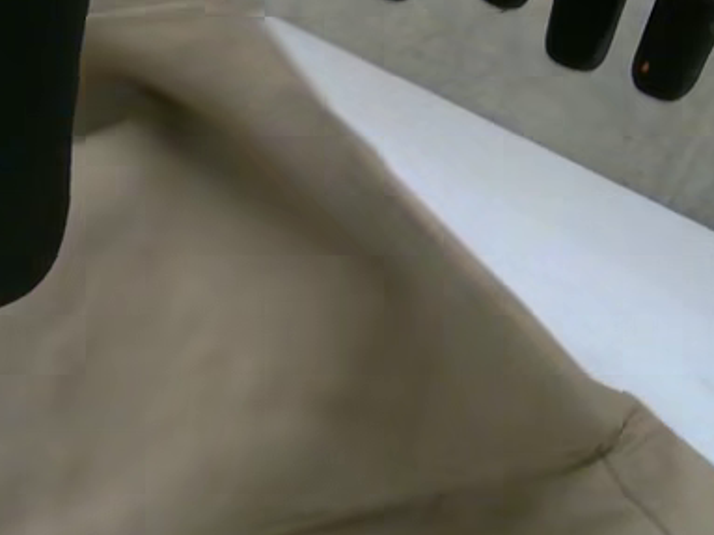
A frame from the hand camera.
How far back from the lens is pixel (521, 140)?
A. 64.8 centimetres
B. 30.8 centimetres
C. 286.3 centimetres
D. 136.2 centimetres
A.
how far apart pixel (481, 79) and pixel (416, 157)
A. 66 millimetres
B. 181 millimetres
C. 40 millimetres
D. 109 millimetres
B.
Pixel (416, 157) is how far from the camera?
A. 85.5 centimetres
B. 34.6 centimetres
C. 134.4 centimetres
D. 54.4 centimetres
D.
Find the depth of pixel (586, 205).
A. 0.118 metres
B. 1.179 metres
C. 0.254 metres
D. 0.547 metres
D.
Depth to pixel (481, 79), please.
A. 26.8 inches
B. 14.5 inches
A.
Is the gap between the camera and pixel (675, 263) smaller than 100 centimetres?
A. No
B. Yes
B.
